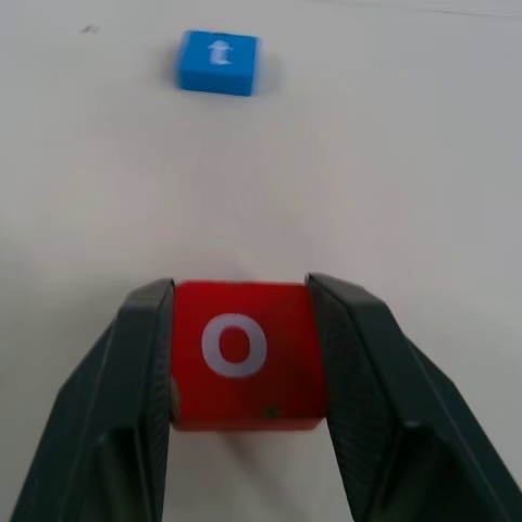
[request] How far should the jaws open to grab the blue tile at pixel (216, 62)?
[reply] It measures about 0.032 m.
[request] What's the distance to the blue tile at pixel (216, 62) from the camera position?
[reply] 0.176 m or so.
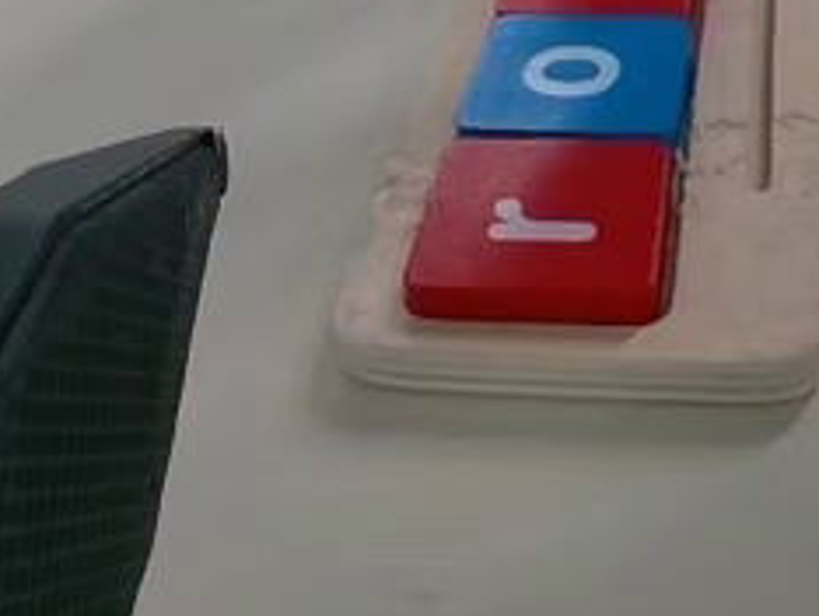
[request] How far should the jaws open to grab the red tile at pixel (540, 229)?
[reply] It measures about 0.032 m.
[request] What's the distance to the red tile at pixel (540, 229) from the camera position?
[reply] 0.173 m or so.
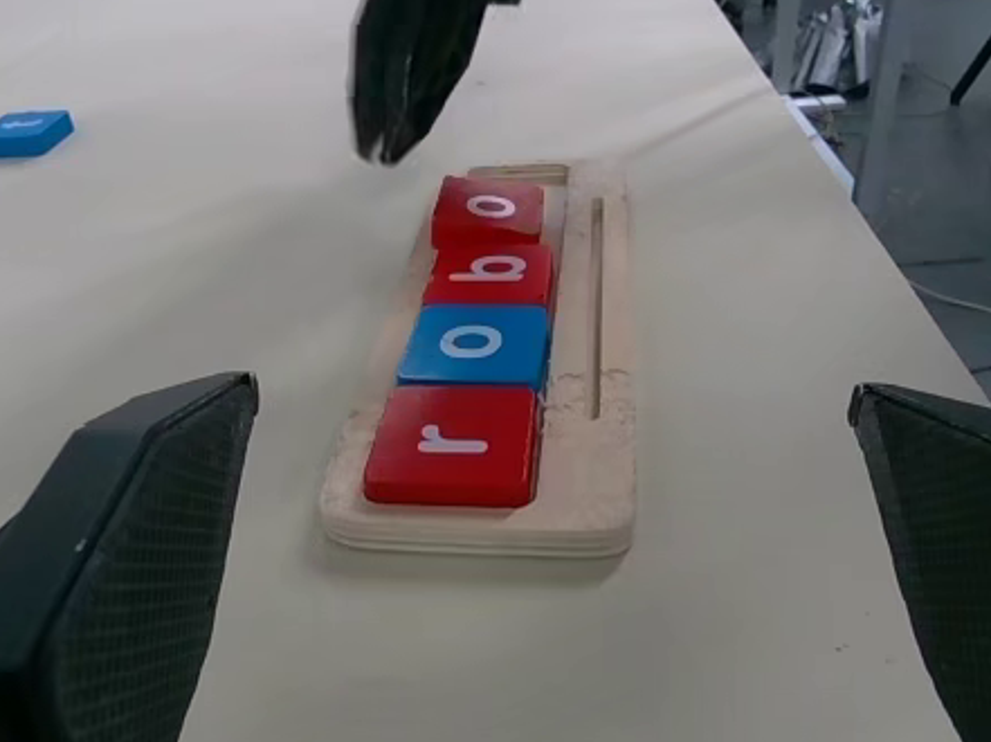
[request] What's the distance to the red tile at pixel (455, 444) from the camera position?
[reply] 0.173 m or so.
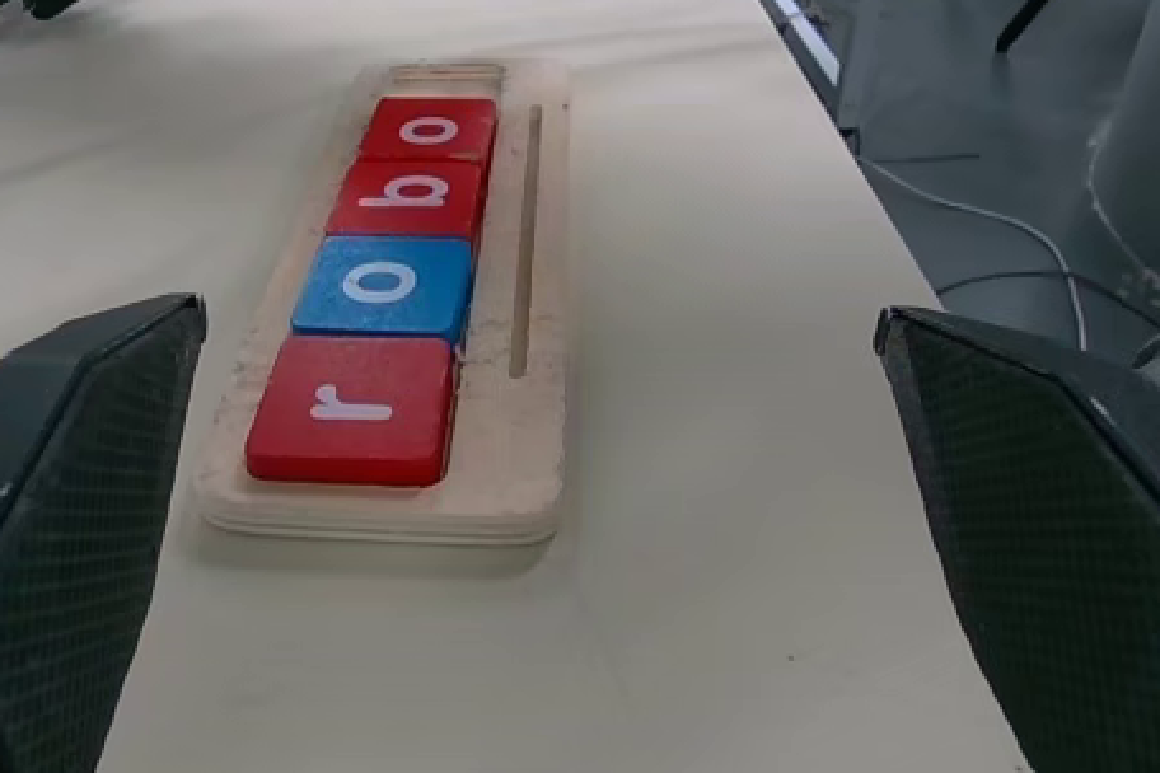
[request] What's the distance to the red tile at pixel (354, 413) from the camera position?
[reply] 0.167 m or so.
